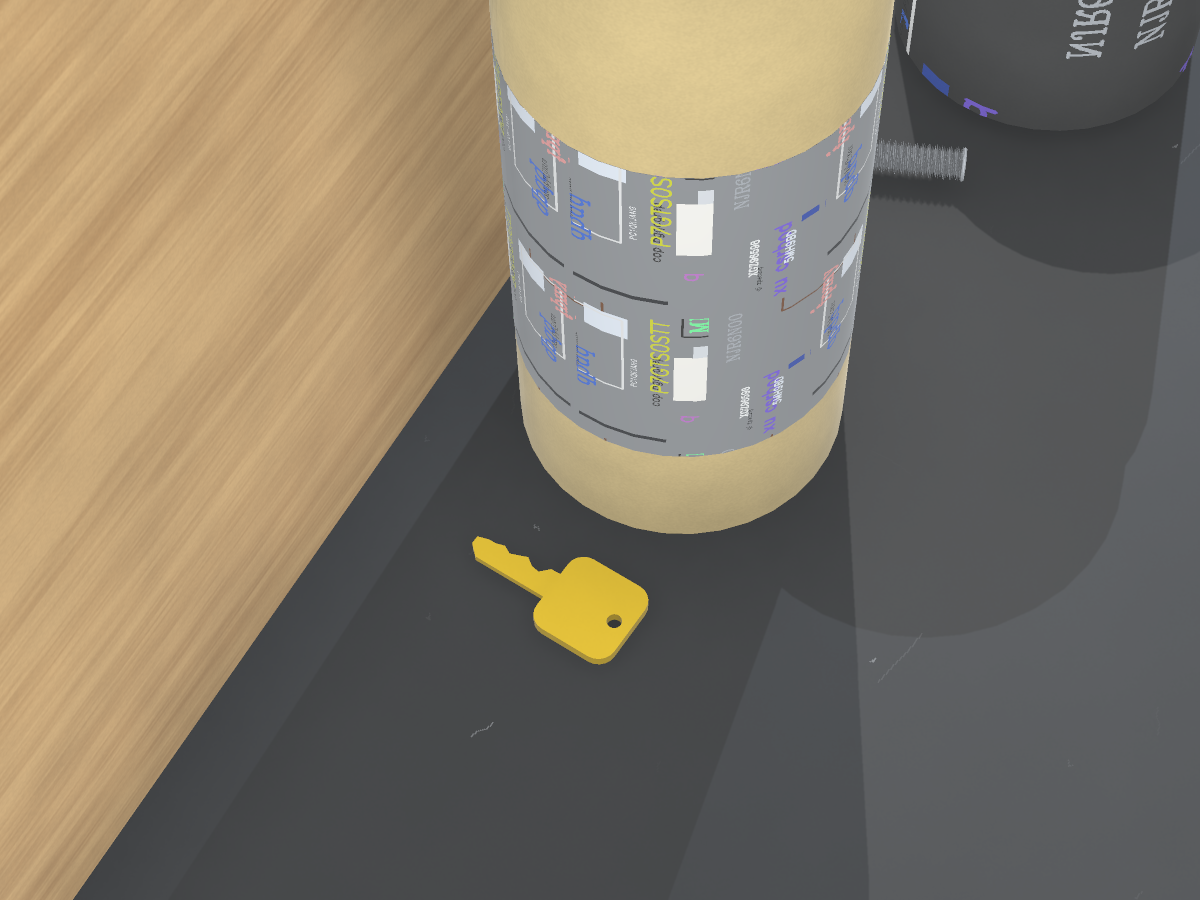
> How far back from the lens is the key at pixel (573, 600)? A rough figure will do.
65cm
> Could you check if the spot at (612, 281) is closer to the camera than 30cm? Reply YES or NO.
NO
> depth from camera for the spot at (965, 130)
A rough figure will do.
74cm
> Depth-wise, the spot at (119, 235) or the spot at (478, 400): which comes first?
the spot at (119, 235)
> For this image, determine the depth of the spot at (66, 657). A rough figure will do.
56cm
